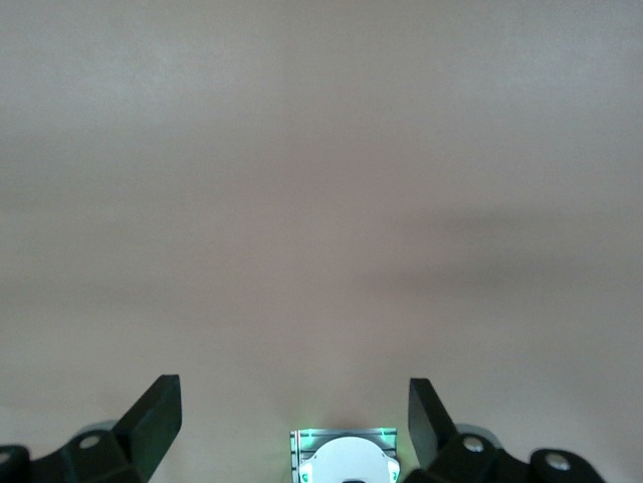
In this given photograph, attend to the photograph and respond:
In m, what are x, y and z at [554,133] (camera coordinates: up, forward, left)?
(0.158, 0.556, -0.332)

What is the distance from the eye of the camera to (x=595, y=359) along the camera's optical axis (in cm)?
66.8

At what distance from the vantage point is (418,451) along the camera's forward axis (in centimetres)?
13.2

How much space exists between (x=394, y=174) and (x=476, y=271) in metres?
0.207

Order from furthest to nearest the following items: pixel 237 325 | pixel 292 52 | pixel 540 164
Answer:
pixel 237 325
pixel 540 164
pixel 292 52

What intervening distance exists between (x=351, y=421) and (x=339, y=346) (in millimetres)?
157

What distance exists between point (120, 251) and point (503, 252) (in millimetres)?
599

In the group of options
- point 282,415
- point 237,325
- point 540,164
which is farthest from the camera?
point 282,415

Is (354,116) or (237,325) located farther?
(237,325)

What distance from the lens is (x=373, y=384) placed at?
26.75 inches

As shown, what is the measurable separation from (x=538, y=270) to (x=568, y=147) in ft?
0.629

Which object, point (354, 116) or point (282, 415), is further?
point (282, 415)

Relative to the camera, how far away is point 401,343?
65.6 cm

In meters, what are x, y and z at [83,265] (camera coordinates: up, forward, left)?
(-0.035, 0.607, 0.378)

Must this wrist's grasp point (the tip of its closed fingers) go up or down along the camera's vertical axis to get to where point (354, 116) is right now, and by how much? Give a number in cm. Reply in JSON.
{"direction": "up", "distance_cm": 23.8}

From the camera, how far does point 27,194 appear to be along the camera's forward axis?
1.881ft

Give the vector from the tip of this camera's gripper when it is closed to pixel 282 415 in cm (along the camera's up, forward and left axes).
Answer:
(-24.9, 53.2, 6.3)

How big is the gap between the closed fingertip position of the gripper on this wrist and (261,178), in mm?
442

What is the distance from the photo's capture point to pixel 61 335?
643 millimetres

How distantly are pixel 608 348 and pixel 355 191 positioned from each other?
520mm

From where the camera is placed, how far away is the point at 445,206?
1.922 ft

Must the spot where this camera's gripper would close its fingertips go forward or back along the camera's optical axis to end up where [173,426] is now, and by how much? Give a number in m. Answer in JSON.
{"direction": "back", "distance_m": 0.020}

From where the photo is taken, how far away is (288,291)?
2.049ft

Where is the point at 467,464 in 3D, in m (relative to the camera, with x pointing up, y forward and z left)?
(-0.055, 0.096, -0.036)

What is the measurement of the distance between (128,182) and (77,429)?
0.474 meters

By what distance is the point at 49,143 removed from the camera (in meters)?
0.552
